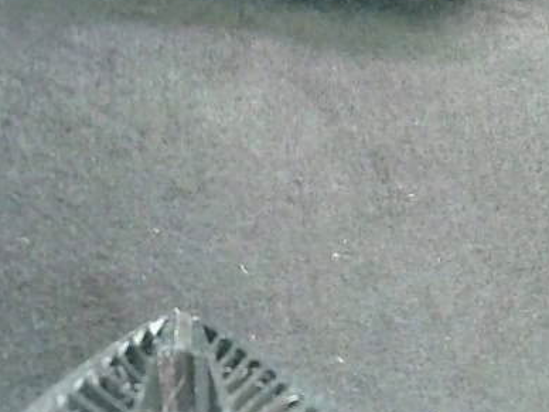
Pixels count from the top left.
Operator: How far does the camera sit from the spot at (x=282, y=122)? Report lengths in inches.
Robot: 6.9 in
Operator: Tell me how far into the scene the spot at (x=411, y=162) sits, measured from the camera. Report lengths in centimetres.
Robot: 18.5 cm
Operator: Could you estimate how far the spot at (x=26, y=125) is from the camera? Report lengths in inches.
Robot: 6.0 in
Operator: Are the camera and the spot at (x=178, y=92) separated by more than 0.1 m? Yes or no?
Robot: yes
